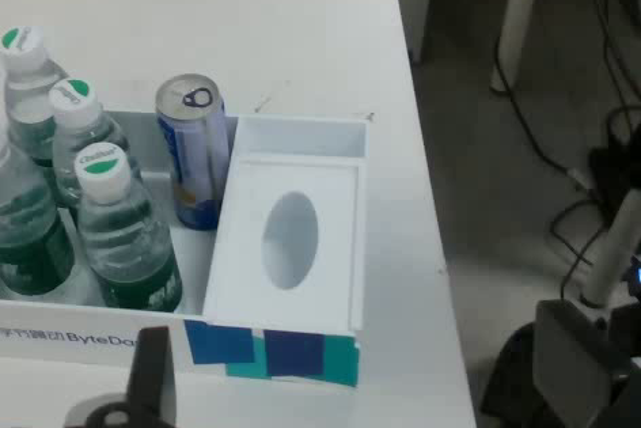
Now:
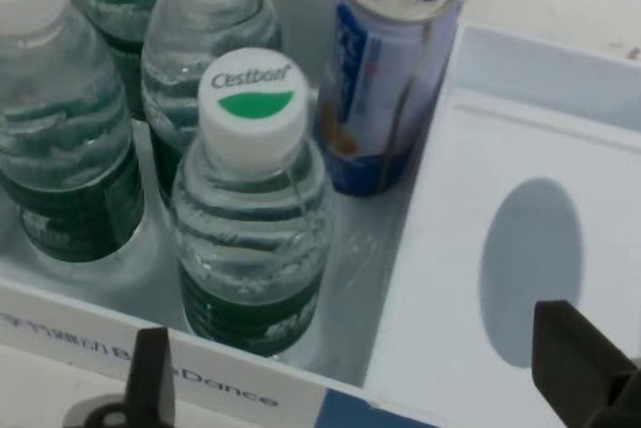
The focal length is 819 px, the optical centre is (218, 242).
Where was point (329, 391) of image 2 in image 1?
[185, 322]
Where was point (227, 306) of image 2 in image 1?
[121, 286]
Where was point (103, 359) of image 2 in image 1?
[63, 346]
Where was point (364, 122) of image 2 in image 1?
[192, 181]
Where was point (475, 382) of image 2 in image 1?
[264, 301]
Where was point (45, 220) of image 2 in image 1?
[15, 267]
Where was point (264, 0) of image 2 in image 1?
[113, 123]
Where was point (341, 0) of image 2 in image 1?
[158, 116]
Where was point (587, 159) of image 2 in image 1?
[317, 177]
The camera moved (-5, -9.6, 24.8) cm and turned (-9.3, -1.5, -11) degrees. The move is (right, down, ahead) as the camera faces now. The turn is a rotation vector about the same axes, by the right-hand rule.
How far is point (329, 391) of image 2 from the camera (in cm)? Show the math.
Same point in image 1: (185, 322)
Lens distortion: small
Without the rotation = (185, 322) rotated by (9.3, 1.5, 11) degrees = (205, 184)
Shift in y = 184 - 391 = -207 px
Pixels from centre = 184 - 242 = -58 px
Depth = (focal length * move down - pixels from centre * move ahead) / shift = (819 * (-9.6) - (-58) * 24.8) / (-207) = (-7862.4 - (-1438.4)) / (-207) = -6424 / (-207) = 31.0 cm
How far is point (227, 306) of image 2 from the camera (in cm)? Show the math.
Same point in image 1: (121, 286)
Lens distortion: small
Without the rotation = (121, 286) rotated by (9.3, 1.5, 11) degrees = (148, 136)
Shift in y = 136 - 306 = -170 px
Pixels from centre = 136 - 242 = -106 px
Depth = (focal length * move down - pixels from centre * move ahead) / shift = (819 * (-9.6) - (-106) * 24.8) / (-170) = (-7862.4 - (-2628.8)) / (-170) = -5233.6 / (-170) = 30.8 cm
